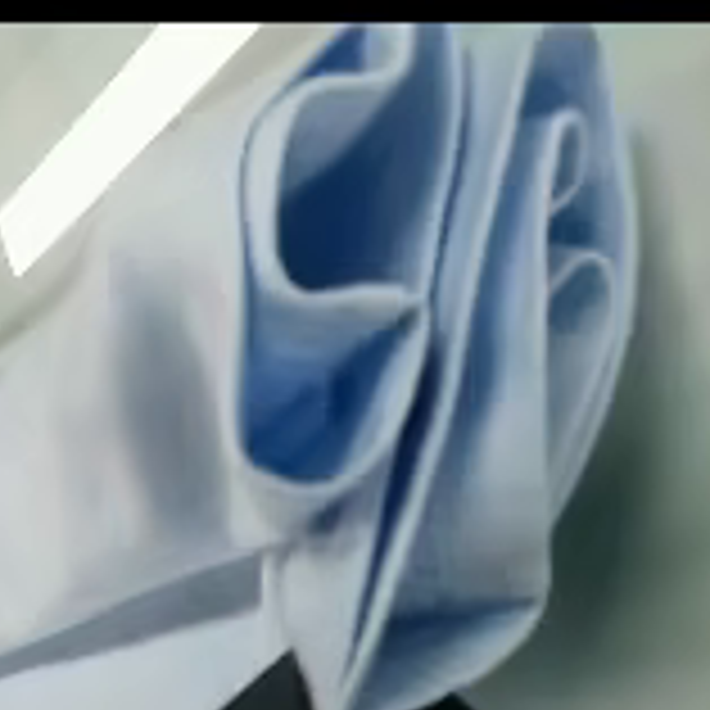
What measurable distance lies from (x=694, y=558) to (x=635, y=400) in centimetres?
2.6

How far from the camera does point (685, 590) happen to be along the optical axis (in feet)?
0.525

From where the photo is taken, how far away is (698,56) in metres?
0.157

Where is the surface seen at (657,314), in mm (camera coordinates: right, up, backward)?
(47, 6, -162)

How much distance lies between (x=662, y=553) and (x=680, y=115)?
0.067 m

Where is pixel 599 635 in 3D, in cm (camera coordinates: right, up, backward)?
(4.1, -4.7, -17.0)

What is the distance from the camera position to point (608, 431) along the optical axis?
0.552 feet

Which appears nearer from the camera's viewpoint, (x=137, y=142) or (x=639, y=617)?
(x=639, y=617)

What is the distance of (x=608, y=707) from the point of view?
169mm

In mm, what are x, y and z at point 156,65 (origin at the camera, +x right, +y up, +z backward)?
(-43, 63, -233)

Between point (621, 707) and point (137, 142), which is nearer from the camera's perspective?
point (621, 707)

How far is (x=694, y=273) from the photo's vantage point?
6.22 inches

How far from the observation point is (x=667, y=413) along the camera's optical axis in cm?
16.1

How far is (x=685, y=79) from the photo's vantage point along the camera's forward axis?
158mm

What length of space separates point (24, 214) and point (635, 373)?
16.9 cm

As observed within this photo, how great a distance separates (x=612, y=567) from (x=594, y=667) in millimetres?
18

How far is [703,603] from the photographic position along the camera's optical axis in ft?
0.518

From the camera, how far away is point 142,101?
23.6cm

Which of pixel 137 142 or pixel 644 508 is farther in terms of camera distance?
pixel 137 142

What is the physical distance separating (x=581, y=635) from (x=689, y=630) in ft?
0.063

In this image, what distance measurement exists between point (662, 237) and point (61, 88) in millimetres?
157
